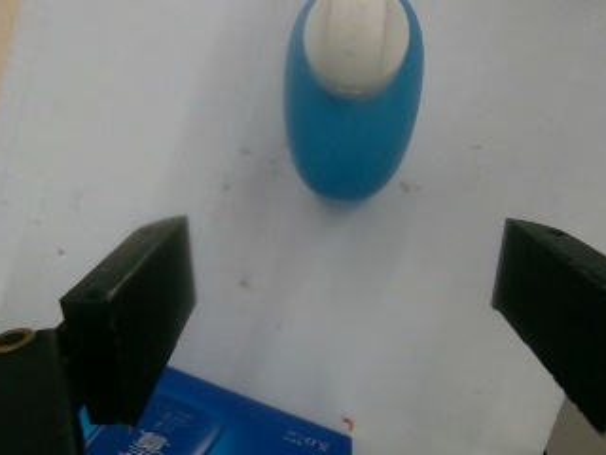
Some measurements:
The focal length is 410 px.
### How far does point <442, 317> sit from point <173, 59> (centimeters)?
~28.9 centimeters

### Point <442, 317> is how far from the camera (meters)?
~0.311 meters

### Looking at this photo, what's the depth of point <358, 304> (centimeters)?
~31.6 centimeters

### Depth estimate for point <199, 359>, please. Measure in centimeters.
~32.9 centimeters

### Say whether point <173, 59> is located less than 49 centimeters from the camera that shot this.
yes

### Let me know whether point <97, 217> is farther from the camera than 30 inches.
no

